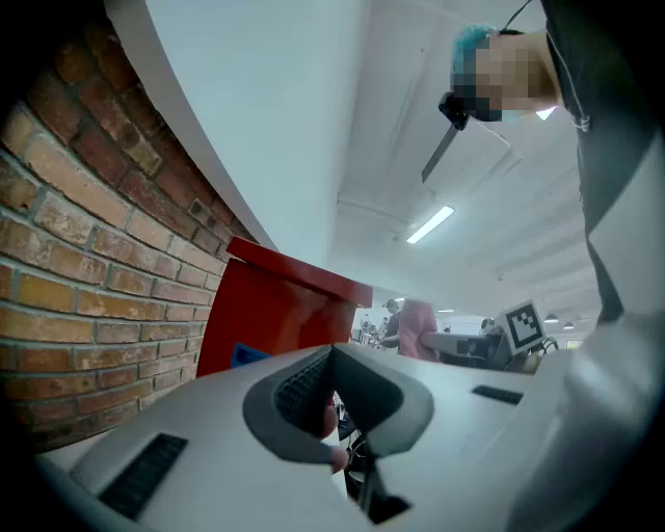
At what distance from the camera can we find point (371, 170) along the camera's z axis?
2.06 m

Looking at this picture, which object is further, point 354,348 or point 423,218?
point 423,218

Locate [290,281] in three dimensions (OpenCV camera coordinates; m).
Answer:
(-0.052, 0.018, 0.186)

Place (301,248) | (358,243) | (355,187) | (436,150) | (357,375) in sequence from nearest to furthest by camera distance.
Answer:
(357,375) < (301,248) < (436,150) < (355,187) < (358,243)

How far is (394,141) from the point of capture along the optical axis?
152.9 centimetres

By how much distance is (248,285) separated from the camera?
0.601 feet

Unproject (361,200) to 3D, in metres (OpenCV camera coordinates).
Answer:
(0.452, -1.095, 2.449)

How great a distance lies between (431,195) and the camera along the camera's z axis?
2067 mm

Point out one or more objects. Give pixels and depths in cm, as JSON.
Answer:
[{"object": "box", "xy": [272, 311], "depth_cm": 17.6}]

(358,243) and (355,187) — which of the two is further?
(358,243)

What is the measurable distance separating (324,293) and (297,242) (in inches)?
32.48

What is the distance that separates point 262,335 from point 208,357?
0.09m

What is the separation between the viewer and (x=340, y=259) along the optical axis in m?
4.20

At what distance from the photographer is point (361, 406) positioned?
7.4 cm

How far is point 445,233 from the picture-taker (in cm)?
270.7

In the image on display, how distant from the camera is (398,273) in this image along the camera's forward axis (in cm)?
401.6

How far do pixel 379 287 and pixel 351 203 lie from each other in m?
2.79

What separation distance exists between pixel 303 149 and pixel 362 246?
3289 millimetres
